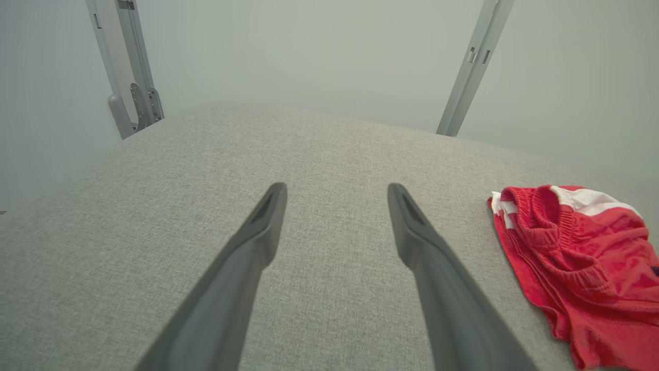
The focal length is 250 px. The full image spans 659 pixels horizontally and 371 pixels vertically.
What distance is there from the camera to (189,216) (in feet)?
0.783

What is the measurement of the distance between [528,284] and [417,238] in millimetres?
209

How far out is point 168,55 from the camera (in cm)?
79.0

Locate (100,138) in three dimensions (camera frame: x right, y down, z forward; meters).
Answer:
(-0.686, -0.115, 0.719)

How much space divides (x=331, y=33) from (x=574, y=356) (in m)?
0.764

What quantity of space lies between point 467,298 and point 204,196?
0.260m

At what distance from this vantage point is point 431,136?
18.24 inches

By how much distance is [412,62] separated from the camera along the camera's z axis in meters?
0.702

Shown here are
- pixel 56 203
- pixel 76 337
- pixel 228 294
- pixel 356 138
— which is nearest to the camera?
pixel 228 294

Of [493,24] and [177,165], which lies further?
[493,24]

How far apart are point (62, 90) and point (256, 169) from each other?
0.676 meters

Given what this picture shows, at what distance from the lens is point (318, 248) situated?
0.739ft

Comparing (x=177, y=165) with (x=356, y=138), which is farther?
(x=356, y=138)

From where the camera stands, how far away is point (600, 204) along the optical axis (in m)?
0.239

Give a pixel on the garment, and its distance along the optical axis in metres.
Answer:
(582, 257), 0.194 metres

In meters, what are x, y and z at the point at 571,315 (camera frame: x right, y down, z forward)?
(0.181, 0.104, 0.178)

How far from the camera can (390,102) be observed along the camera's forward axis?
2.526 ft

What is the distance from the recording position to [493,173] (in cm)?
35.8
